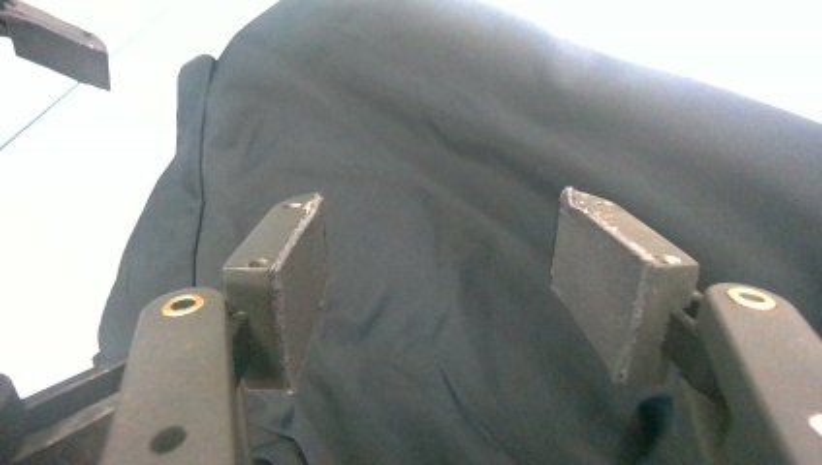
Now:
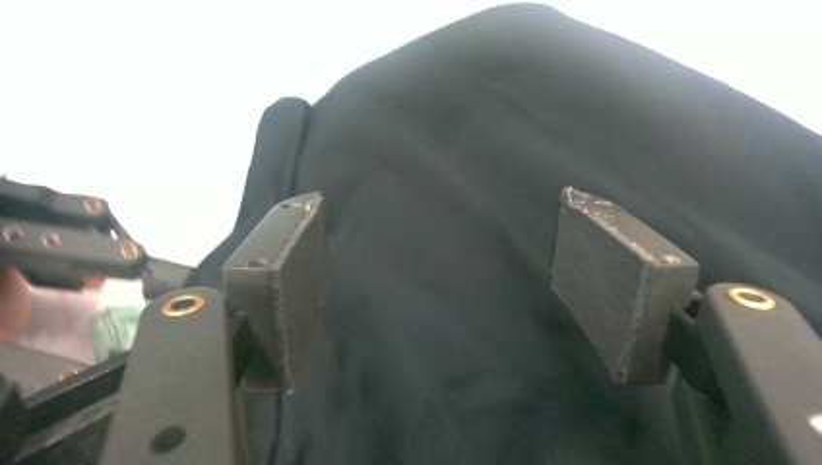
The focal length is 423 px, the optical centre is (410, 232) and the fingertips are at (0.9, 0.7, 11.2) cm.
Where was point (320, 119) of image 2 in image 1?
[228, 73]
